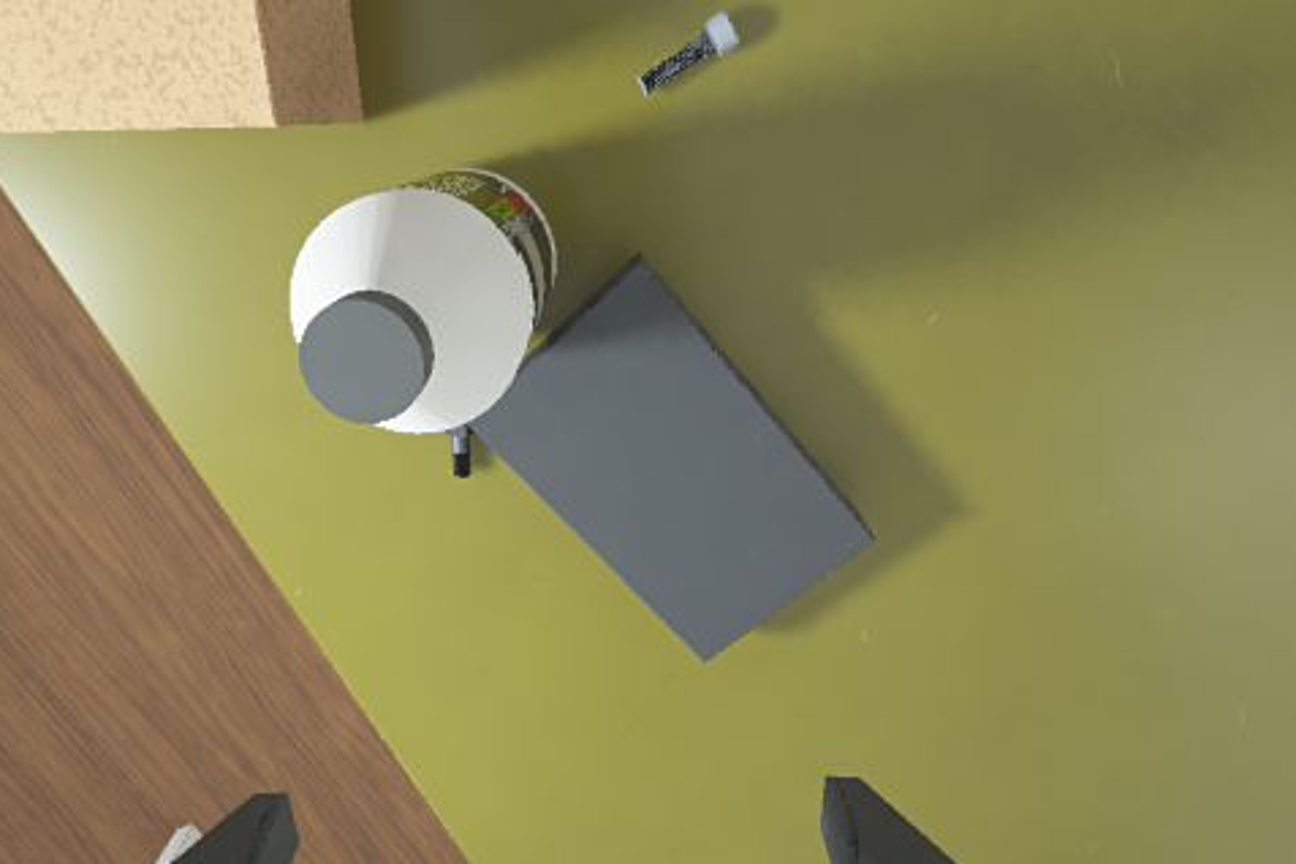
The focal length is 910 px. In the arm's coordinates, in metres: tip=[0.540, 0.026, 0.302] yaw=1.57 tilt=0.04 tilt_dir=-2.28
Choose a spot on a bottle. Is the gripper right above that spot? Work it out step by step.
Bottle: pixel (438, 286)
Where the gripper would land: (599, 389)
Error right in the image ≈ -0.037 m
Error up in the image ≈ 0.060 m
Image right, in the arm's axes = (cos(yaw), sin(yaw)) = (cos(1.57), sin(1.57)) = (0.001, 1.000)
Image up, in the arm's axes = (-sin(yaw), cos(yaw)) = (-1.000, 0.001)
Move = error right × image right + error up × image up = -0.037 × (0.001, 1.000) + 0.060 × (-1.000, 0.001) = (-0.060, -0.037) m
Target = tip + move = (0.540, 0.026) + (-0.060, -0.037) = (0.480, -0.011) m
Length of the move = √((-0.060)² + (-0.037)²) = 0.070 m
Lined up (within 0.02 m)? 0.070 ≥ 0.02, so no
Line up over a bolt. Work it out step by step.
Bolt: pixel (460, 449)
Where the gripper would land: (599, 389)
Error right in the image ≈ -0.063 m
Error up in the image ≈ -0.031 m
Image right, in the arm's axes = (cos(yaw), sin(yaw)) = (cos(1.57), sin(1.57)) = (0.001, 1.000)
Image up, in the arm's axes = (-sin(yaw), cos(yaw)) = (-1.000, 0.001)
Move = error right × image right + error up × image up = -0.063 × (0.001, 1.000) + (-0.031) × (-1.000, 0.001) = (0.031, -0.063) m
Target = tip + move = (0.540, 0.026) + (0.031, -0.063) = (0.571, -0.037) m
Length of the move = √(0.031² + (-0.063)²) = 0.070 m
Lined up before the move (within 0.02 m)? 0.070 ≥ 0.02, so no
